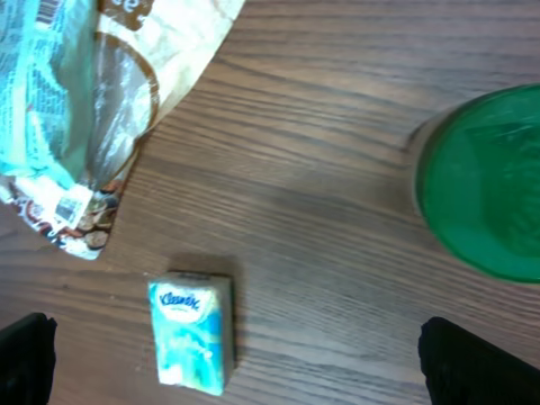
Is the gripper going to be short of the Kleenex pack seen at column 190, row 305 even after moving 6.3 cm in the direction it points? Yes
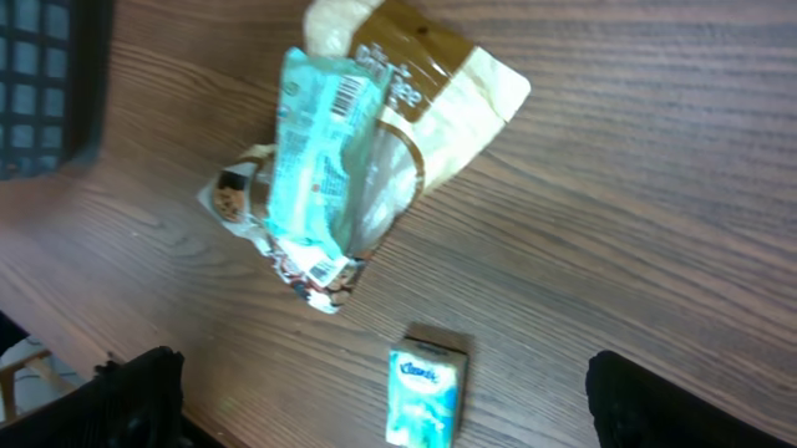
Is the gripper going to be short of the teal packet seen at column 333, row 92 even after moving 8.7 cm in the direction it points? Yes
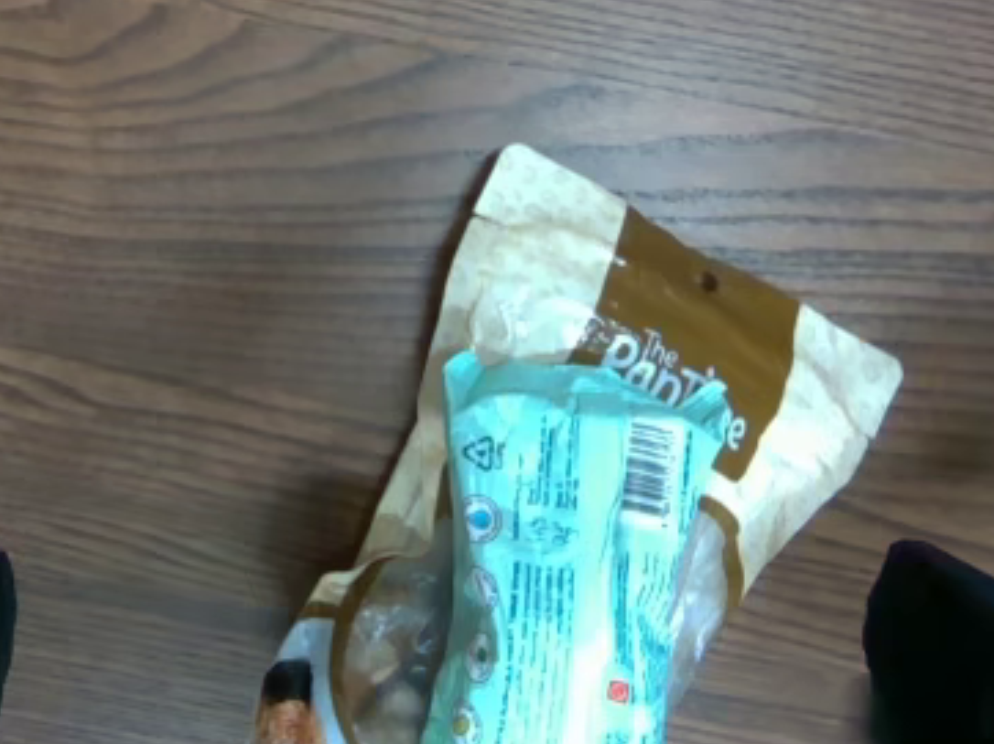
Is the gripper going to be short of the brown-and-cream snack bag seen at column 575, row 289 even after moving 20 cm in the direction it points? No
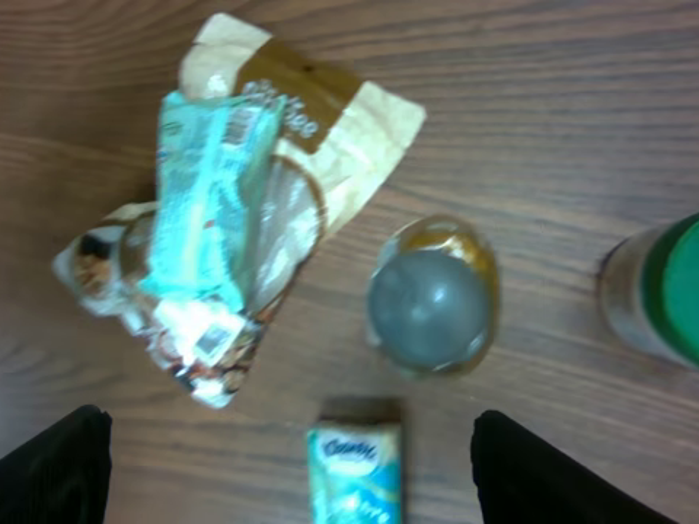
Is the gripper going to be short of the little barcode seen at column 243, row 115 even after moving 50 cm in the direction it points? No
